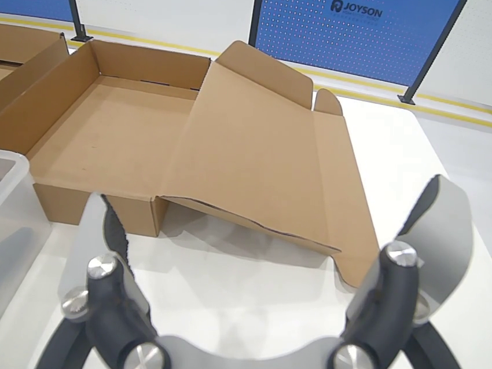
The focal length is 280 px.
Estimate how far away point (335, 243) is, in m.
0.33
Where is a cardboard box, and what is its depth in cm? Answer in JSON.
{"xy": [119, 121], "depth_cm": 42.7}
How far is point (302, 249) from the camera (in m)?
0.33
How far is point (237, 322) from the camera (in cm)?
26.2
